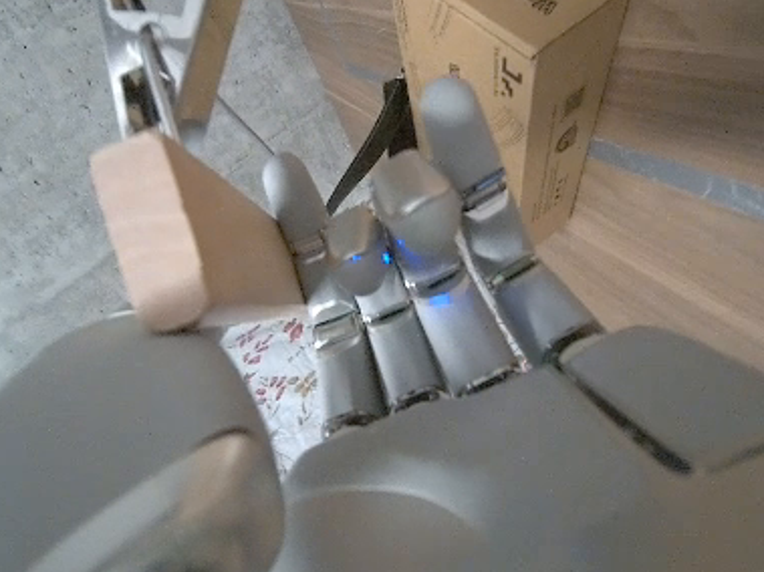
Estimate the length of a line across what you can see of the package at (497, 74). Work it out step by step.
Actual size ~ 14.9 cm
Edges: (402, 49), (599, 101)
Size in pixels = sqrt((599 - 402)**2 + (101 - 49)**2) = 204 px
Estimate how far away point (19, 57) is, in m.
0.746
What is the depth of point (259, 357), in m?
0.827
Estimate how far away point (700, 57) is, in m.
0.229
